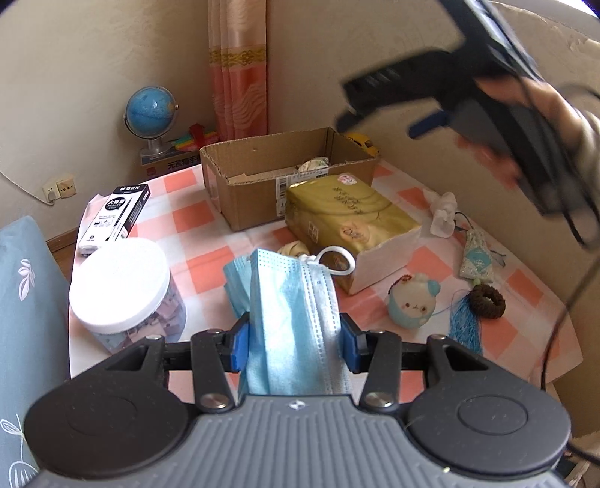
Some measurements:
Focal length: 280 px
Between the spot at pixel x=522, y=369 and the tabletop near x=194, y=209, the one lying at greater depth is the tabletop near x=194, y=209.
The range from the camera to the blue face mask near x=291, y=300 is 5.3 inches.
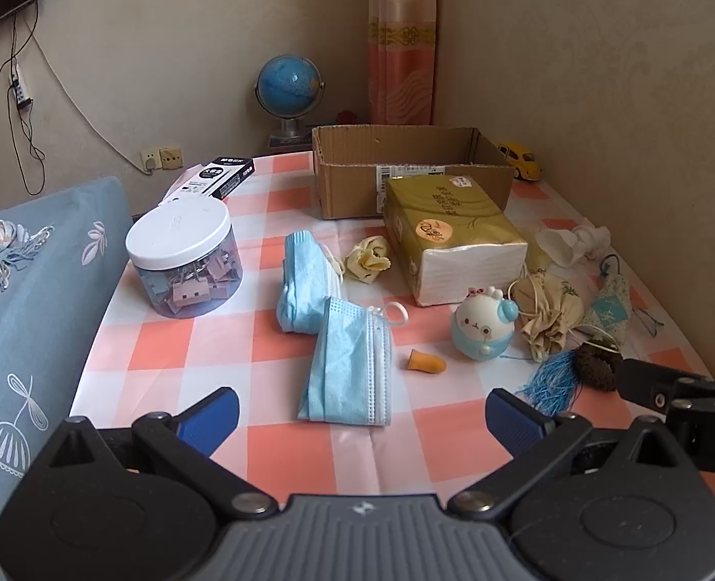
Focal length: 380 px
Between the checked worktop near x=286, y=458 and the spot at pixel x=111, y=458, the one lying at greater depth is the checked worktop near x=286, y=458.
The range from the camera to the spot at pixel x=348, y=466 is 8.3 inches.
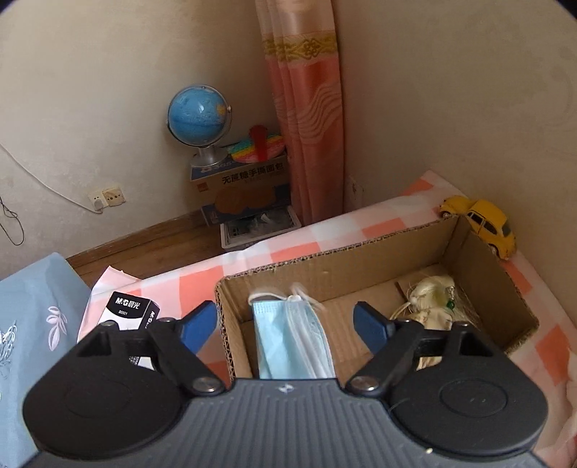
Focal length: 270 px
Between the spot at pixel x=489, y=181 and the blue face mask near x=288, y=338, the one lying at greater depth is the spot at pixel x=489, y=181.
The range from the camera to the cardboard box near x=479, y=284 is 7.8 inches.
